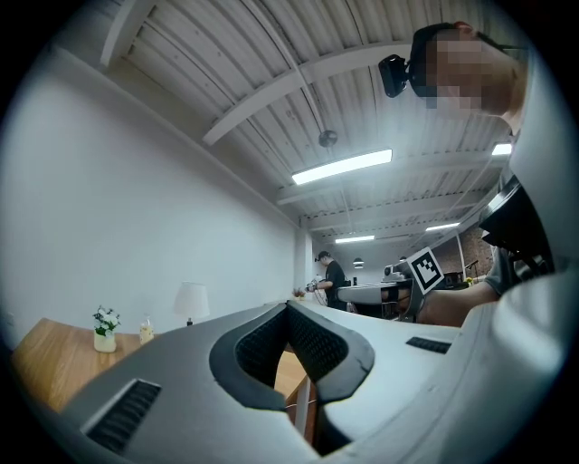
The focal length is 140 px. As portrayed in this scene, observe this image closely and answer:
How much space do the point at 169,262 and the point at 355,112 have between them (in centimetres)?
247.9

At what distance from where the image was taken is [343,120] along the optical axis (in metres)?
1.270

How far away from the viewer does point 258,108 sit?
100.6 centimetres

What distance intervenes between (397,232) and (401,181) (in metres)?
2.521

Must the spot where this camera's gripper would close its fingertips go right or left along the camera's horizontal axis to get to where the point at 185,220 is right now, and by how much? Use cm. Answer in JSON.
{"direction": "left", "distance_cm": 107.8}

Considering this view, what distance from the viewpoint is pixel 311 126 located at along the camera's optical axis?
139.2 cm

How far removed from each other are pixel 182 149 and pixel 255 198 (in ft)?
4.253

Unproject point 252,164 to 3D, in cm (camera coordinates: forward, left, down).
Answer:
(201.1, 56.1, -104.2)

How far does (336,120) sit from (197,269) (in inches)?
89.94

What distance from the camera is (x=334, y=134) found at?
101.4 centimetres

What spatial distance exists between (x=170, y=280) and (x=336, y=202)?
314.7 centimetres

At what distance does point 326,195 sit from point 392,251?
3.343 meters

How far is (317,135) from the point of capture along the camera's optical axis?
4.915 ft

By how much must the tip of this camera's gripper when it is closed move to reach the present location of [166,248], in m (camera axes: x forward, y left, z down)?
(0.917, 1.162, 0.126)

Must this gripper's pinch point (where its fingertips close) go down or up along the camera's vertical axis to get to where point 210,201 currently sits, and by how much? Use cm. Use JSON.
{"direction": "up", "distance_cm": 39.5}

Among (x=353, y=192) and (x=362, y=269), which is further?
(x=362, y=269)

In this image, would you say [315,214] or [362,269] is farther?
[362,269]

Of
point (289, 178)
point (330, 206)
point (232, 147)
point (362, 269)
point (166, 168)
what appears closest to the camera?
point (166, 168)

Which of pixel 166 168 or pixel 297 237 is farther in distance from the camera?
pixel 297 237

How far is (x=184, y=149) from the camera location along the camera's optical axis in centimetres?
120.6

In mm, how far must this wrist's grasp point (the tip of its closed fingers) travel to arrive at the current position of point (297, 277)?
3118

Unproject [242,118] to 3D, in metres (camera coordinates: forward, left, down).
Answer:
(1.094, 0.449, -1.111)

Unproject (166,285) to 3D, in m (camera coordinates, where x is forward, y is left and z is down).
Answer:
(0.962, 1.138, 0.524)

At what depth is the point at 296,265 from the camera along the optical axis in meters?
3.153

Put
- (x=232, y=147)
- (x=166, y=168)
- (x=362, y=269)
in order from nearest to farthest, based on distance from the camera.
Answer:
(x=166, y=168) < (x=232, y=147) < (x=362, y=269)

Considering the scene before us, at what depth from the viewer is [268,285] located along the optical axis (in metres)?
2.210

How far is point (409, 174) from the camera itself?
5.276 feet
